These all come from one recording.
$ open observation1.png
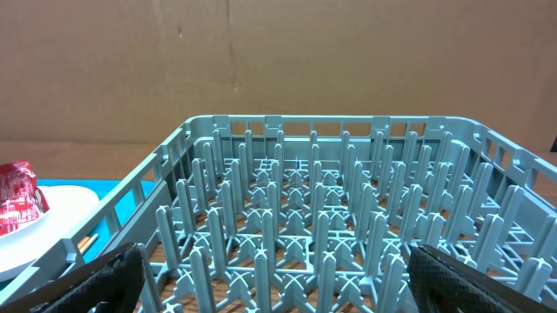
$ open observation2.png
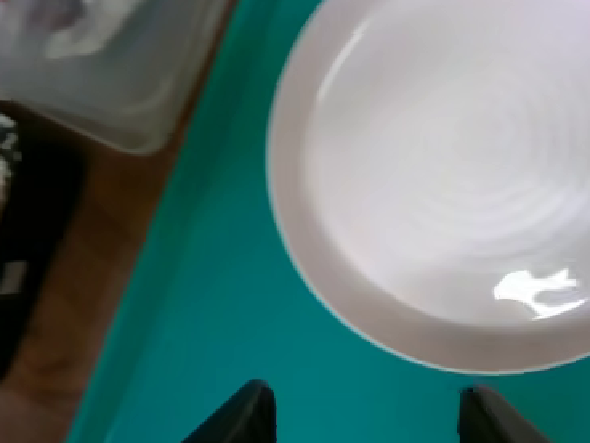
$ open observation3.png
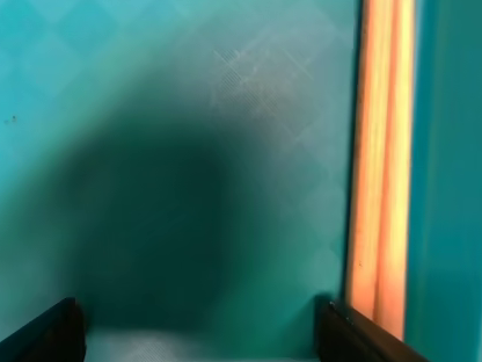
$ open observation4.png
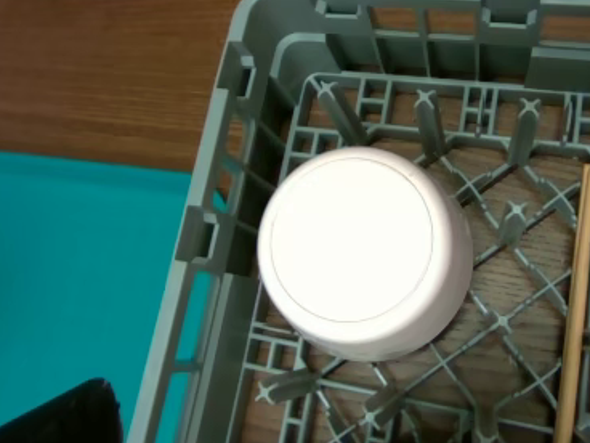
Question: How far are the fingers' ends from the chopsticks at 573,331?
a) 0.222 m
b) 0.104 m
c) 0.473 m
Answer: a) 0.222 m

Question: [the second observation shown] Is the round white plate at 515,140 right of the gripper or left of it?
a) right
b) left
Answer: a) right

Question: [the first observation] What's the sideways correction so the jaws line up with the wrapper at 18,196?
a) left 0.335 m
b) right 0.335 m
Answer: a) left 0.335 m

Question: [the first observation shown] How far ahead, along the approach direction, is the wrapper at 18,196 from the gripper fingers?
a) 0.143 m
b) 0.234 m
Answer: b) 0.234 m

